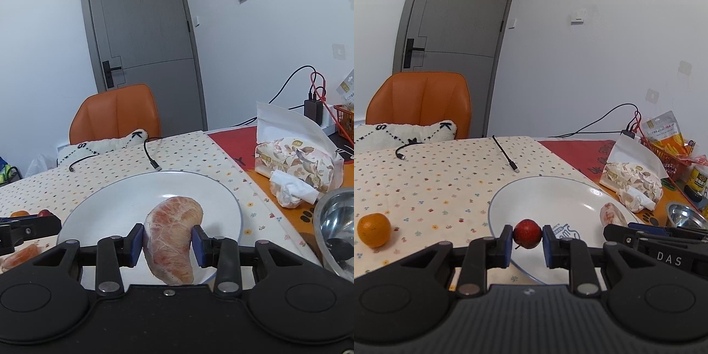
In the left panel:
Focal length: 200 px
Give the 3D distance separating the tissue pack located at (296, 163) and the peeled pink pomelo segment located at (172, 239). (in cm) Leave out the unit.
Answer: 22.5
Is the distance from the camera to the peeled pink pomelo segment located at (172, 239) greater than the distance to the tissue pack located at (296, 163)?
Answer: No
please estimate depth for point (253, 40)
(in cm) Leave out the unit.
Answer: 81.3
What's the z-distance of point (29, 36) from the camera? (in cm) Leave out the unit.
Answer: 106.5
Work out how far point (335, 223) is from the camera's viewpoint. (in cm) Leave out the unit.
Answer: 16.5
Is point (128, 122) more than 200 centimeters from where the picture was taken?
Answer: No
